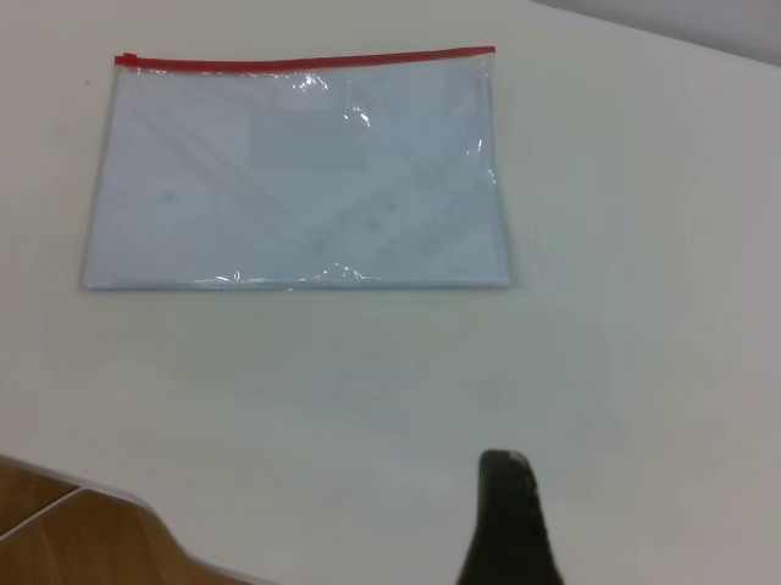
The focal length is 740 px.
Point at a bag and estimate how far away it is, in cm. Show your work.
Position in the image: (300, 176)
Endpoints: (97, 175), (496, 166)
Size in the image = sqrt((496 - 97)^2 + (175 - 166)^2) = 399 px
True size ≈ 32.0 cm
Depth = focal length * true size / size in the image = 740 * 32.0 / 399 = 59.3 cm
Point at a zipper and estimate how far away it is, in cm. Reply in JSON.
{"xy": [305, 63], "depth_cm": 66.4}
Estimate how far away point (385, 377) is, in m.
0.513
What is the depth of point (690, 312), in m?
0.562
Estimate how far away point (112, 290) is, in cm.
53.1
